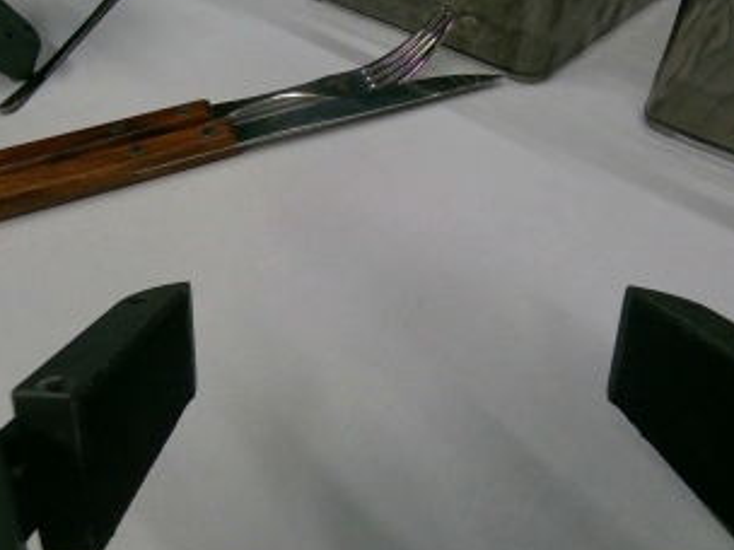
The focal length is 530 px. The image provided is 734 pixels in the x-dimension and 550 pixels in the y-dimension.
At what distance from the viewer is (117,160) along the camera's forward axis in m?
0.19

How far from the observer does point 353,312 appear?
0.484ft

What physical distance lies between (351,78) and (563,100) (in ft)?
0.28

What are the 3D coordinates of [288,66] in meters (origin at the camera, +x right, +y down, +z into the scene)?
(-0.036, -0.095, 0.237)

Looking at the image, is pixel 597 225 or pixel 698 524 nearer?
pixel 698 524

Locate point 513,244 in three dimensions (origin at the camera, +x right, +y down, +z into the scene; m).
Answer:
(0.044, -0.009, 0.159)

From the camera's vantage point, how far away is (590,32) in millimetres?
217

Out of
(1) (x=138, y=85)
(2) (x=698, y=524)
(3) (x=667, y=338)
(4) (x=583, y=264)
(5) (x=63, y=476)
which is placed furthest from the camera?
(1) (x=138, y=85)

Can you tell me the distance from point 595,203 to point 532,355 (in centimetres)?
6.1

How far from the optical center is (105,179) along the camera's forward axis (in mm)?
187

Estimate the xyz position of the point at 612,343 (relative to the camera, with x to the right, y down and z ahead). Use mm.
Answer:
(62, 18, 136)

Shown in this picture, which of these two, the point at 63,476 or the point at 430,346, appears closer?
the point at 63,476

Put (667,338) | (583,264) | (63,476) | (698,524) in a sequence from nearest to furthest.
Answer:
(63,476) < (667,338) < (698,524) < (583,264)

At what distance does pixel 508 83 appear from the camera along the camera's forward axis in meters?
0.21

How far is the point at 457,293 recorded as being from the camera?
0.489 ft

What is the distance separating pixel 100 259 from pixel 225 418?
0.08 meters

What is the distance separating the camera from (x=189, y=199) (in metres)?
0.18

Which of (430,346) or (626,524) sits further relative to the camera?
(430,346)

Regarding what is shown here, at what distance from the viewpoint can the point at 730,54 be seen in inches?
6.30

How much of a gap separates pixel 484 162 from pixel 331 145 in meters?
0.06

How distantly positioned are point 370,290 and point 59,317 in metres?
0.10

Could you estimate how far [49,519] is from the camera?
0.06 meters
